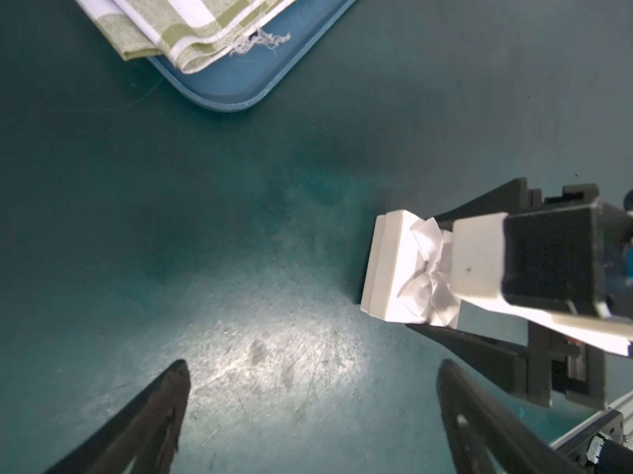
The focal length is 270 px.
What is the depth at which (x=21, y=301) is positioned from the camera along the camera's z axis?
127mm

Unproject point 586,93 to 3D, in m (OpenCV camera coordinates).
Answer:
(0.393, -0.196, 0.387)

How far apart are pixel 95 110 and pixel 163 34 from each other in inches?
2.11

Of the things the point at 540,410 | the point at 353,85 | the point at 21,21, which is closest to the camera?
the point at 21,21

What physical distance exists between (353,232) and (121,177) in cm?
15.5

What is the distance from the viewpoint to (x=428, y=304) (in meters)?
0.189

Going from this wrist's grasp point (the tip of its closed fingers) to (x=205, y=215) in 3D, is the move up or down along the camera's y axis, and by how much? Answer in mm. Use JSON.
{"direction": "up", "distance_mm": 60}

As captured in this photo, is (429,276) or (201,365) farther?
(429,276)

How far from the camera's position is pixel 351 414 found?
0.215 metres

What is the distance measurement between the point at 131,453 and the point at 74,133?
0.470ft

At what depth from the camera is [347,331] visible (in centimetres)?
21.1

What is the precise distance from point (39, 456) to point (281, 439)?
0.130m

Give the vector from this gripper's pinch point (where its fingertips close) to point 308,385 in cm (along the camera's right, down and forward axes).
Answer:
(-0.5, 5.4, 10.0)

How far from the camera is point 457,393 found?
8.4cm

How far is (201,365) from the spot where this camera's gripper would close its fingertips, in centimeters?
10.0

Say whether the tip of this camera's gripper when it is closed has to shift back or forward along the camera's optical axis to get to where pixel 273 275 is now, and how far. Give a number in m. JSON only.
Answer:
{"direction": "forward", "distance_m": 0.086}

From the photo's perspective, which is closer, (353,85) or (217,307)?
(217,307)

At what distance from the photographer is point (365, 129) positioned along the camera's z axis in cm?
21.4

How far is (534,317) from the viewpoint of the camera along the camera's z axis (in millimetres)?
99

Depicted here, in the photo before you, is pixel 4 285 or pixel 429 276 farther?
pixel 429 276

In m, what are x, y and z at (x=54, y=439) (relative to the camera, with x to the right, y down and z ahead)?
(-0.132, 0.096, 0.134)

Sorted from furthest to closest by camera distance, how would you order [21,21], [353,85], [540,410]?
[540,410]
[353,85]
[21,21]

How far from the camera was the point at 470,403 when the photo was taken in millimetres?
78

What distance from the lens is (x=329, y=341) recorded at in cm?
20.4

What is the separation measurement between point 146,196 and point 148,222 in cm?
1.4

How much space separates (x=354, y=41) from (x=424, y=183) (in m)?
0.126

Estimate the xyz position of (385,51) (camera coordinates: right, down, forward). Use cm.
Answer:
(5.9, -14.8, 22.2)
